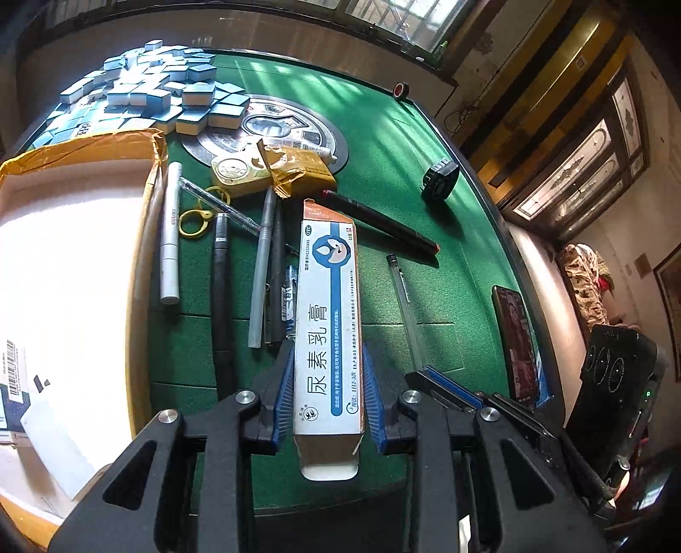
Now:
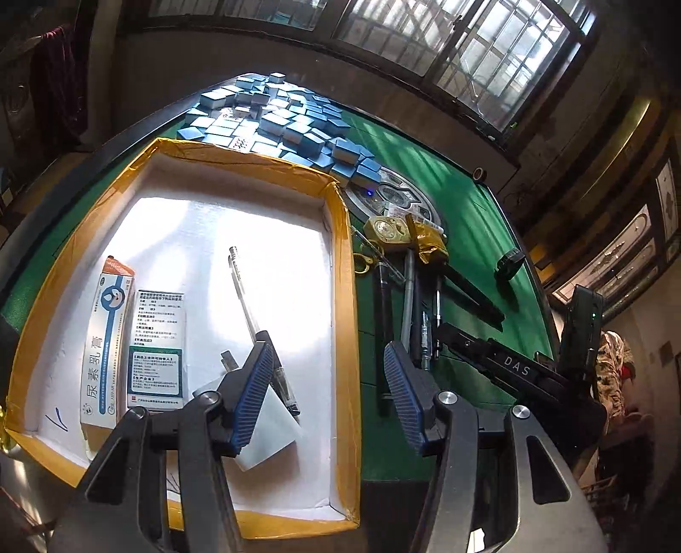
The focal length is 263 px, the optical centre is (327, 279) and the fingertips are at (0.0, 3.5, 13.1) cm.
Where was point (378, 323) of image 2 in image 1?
[212, 298]
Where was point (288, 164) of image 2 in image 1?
[108, 134]
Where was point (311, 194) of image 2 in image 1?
[142, 157]
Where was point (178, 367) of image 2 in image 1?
[3, 402]
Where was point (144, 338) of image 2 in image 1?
out of view
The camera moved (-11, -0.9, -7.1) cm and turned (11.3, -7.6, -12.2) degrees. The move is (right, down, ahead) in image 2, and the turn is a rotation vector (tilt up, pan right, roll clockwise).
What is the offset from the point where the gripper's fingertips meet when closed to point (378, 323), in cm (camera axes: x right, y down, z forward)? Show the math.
In image 1: (212, 298)
Lens distortion: small
Corrected for the turn = (212, 298) rotated by (-11.3, 7.6, 12.2) degrees = (242, 328)
Shift in x = 242 - 378 = -136 px
Pixels from centre = 242 - 327 = -85 px
Depth = (focal length * move right - pixels from centre * move ahead) / shift = (263 * (-11) - (-85) * (-7.1)) / (-136) = (-2893 - 603.5) / (-136) = -3496.5 / (-136) = 25.7 cm
Right of the camera: about 5.1 cm
Down from the camera: about 4.4 cm
Offset = (right, down, depth) - fingertips = (5.1, 4.4, 25.7) - (0.0, 3.5, 13.1) = (5.1, 0.9, 12.6) cm
Between the fingers? no
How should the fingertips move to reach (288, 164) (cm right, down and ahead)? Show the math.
In image 1: (108, 134)
Lens distortion: too large to triangulate
Depth: about 26.9 cm
Right of the camera: about -4.3 cm
Down from the camera: about -12.7 cm
Offset = (right, down, depth) - fingertips = (-4.3, -12.7, 26.9) - (0.0, 3.5, 13.1) = (-4.3, -16.2, 13.8) cm
Between the fingers? no
